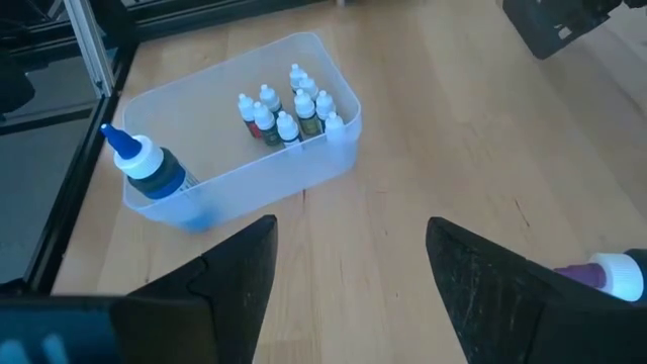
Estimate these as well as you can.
If a reach ended at the small bottle at column 264, row 117 instead of the white cap at column 625, row 282, which way must the arm go to fix it, left or right?
Right

If every pixel's x is replaced by image width minus x, does the small bottle at column 264, row 117 then sit to the right or left of the white cap at column 625, row 282?
Right

Is `depth(the white cap at column 625, row 282) - depth(the small bottle at column 264, row 117)` negative or positive?
Negative

